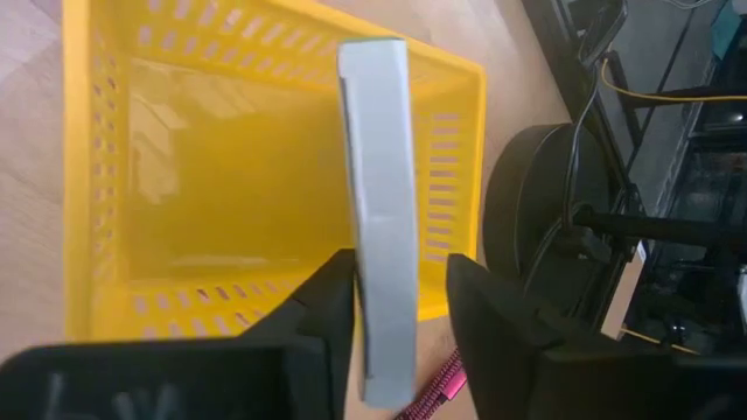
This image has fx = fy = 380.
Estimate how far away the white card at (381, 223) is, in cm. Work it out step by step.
Real size: about 1.3 cm
Edges: (356, 225), (417, 221)
Size in pixels = sqrt((417 - 356)^2 + (225 - 221)^2) = 61 px
Distance = focal length * real size / size in pixels = 380 * 1.3 / 61 = 8.1 cm
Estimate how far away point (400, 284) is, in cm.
8.7
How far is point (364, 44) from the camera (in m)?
0.076
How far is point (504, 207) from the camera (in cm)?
26.9
